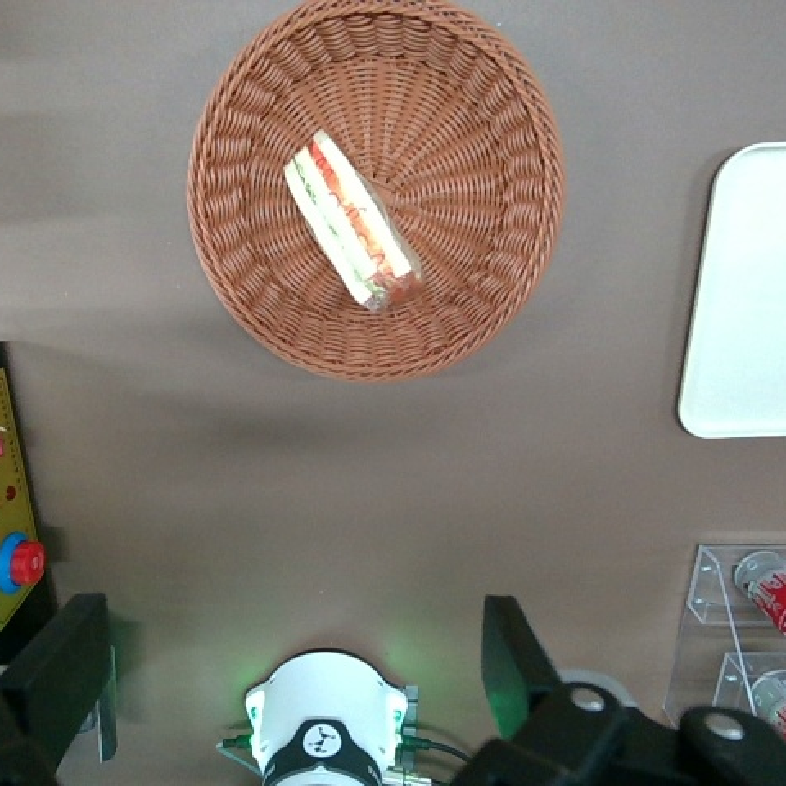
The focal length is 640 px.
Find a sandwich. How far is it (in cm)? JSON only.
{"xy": [347, 223], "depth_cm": 46.2}
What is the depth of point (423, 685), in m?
0.742
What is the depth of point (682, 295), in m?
0.574
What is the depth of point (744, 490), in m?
0.644
